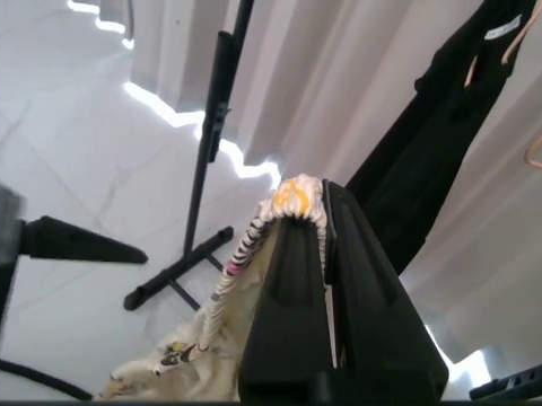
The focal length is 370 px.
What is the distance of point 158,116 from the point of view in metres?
1.404

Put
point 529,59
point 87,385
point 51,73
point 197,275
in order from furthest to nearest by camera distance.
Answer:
point 51,73 → point 197,275 → point 87,385 → point 529,59

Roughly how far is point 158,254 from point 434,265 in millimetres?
805

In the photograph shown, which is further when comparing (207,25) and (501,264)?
(207,25)

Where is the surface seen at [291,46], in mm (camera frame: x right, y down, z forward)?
(60, -447, 1039)

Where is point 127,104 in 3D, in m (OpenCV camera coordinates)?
(-0.547, -0.376, 1.410)

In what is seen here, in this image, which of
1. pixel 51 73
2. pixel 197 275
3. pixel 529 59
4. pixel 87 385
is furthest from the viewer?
pixel 51 73

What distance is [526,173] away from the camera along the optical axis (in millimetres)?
773

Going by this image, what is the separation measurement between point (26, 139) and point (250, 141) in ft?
2.437

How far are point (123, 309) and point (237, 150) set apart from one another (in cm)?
69.2

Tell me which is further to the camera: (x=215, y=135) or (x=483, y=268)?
(x=483, y=268)

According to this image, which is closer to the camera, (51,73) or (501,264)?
(501,264)

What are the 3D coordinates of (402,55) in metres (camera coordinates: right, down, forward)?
(0.308, -0.345, 0.837)

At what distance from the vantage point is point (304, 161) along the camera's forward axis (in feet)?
3.949

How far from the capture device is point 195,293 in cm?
104.5

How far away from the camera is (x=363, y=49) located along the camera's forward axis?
899 mm

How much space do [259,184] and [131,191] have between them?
0.428 meters

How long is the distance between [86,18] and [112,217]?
107.6cm

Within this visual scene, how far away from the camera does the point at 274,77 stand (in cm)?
111.9

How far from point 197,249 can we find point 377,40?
0.750 m

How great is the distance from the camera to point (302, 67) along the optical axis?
108.0 cm

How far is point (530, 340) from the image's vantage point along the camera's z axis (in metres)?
0.970

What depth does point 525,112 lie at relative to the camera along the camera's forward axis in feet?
2.374
